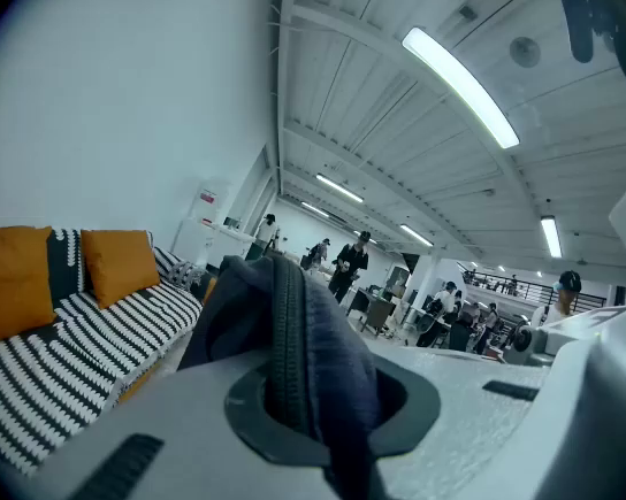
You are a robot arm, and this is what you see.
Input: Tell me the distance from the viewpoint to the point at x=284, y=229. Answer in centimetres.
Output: It's 549 cm away.
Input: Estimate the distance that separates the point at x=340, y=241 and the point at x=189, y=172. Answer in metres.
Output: 4.83 m
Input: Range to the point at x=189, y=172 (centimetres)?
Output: 132 cm, roughly.
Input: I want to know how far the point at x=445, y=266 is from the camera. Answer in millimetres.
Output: That's 4791 mm.
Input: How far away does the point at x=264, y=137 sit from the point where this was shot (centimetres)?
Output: 256 cm.
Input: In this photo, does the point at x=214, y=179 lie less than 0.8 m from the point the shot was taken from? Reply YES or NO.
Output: NO
